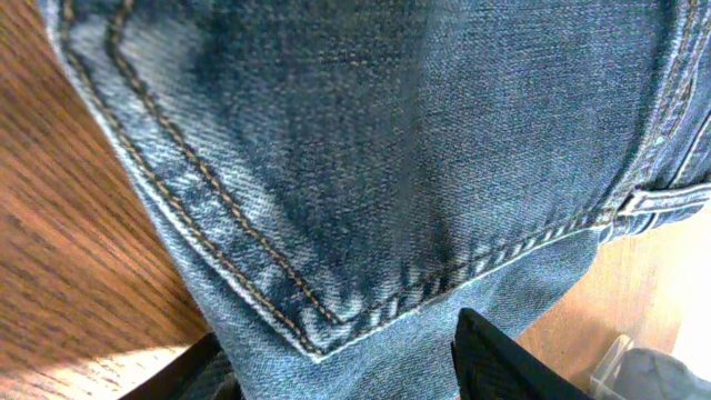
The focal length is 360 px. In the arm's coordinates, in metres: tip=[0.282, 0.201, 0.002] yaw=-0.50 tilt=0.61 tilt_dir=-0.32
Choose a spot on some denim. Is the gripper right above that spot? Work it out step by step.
Denim: pixel (367, 167)
Going straight down, the gripper lands at: (352, 328)
Offset right in the picture ≈ -0.005 m, ignoring height (the point only appears right of the landing spot because of the viewpoint)
Offset up in the picture ≈ 0.047 m
Picture right, in the arm's axes = (cos(yaw), sin(yaw)) = (cos(-0.50), sin(-0.50)) = (0.878, -0.479)
Picture up, in the arm's axes = (-sin(yaw), cos(yaw)) = (0.479, 0.878)
Move = offset right × picture right + offset up × picture up = -0.005 × (0.878, -0.479) + 0.047 × (0.479, 0.878) = (0.018, 0.044) m
Target = tip + move = (0.282, 0.201) + (0.018, 0.044) = (0.300, 0.245) m
Distance to move = √(0.018² + 0.044²) = 0.048 m
Lined up (within 0.02 m)? 0.048 ≥ 0.02, so no
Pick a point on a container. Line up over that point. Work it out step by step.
Container: pixel (656, 372)
Going straight down, the gripper lands at: (352, 328)
Offset right in the picture ≈ 0.349 m
Offset up in the picture ≈ -0.207 m
Picture right, in the arm's axes = (cos(yaw), sin(yaw)) = (cos(-0.50), sin(-0.50)) = (0.878, -0.479)
Picture up, in the arm's axes = (-sin(yaw), cos(yaw)) = (0.479, 0.878)
Move = offset right × picture right + offset up × picture up = 0.349 × (0.878, -0.479) + (-0.207) × (0.479, 0.878) = (0.207, -0.349) m
Target = tip + move = (0.282, 0.201) + (0.207, -0.349) = (0.489, -0.148) m
Distance to move = √(0.207² + (-0.349)²) = 0.406 m
Lined up already (within 0.02 m)? 0.406 ≥ 0.02, so no
